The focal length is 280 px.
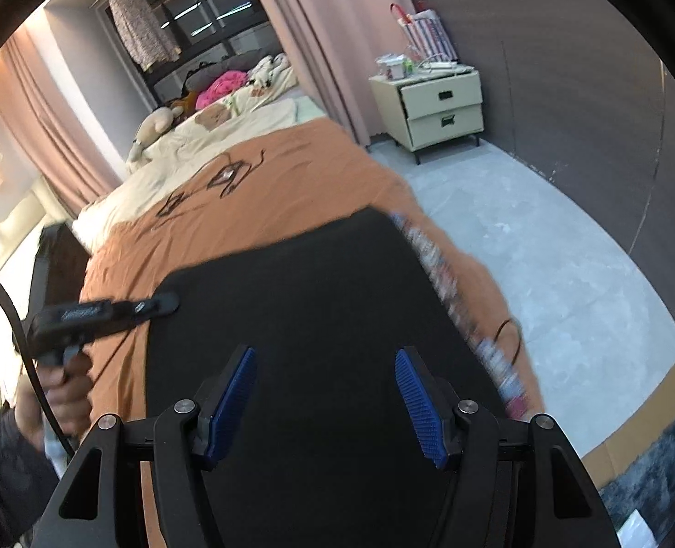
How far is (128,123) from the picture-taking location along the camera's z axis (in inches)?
51.02

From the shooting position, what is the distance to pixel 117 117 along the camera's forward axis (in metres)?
1.202

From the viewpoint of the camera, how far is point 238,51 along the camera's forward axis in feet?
5.718

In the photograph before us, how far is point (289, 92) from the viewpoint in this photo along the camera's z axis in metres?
1.409

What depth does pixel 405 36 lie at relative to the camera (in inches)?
47.20
